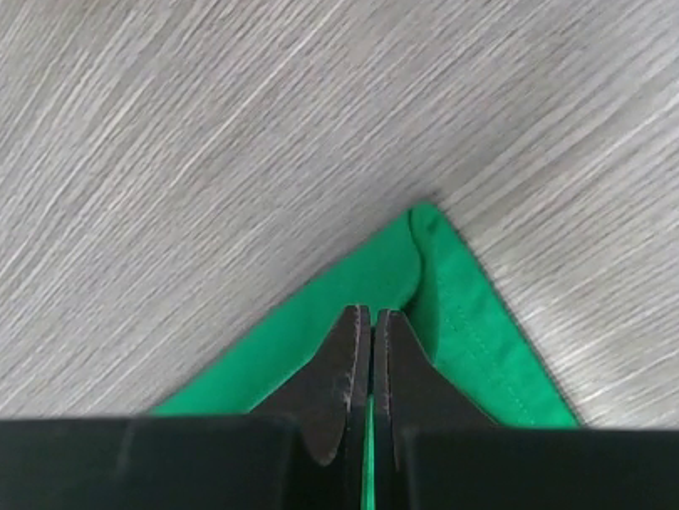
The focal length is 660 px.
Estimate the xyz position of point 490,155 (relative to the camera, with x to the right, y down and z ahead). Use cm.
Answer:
(4.9, -3.2, 20.8)

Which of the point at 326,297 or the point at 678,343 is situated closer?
the point at 678,343

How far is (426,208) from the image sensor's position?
0.723 ft

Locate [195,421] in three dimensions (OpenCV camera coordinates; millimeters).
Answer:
(-8, 9, 36)

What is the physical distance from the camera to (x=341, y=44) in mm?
214

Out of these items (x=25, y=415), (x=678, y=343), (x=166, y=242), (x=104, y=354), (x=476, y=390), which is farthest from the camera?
(x=25, y=415)

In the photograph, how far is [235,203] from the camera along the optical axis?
250 millimetres

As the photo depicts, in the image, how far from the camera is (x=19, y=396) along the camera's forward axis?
13.14 inches

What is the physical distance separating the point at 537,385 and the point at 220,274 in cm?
12.7

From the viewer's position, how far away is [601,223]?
0.660 ft

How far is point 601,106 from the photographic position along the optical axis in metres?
0.19

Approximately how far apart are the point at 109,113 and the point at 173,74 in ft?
0.11

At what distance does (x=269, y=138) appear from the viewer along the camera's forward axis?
0.23 metres

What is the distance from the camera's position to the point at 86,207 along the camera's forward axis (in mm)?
278

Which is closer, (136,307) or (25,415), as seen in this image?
(136,307)

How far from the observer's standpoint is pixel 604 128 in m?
0.19

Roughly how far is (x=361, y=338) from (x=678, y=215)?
0.12m

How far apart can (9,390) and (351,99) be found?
0.769 ft

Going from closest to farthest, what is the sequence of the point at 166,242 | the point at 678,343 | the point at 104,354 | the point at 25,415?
the point at 678,343 → the point at 166,242 → the point at 104,354 → the point at 25,415

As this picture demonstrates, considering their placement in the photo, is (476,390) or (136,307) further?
(136,307)

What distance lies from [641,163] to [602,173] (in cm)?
1.1

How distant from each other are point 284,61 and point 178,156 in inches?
2.30

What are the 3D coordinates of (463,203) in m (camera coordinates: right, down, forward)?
(0.041, -0.017, 0.216)
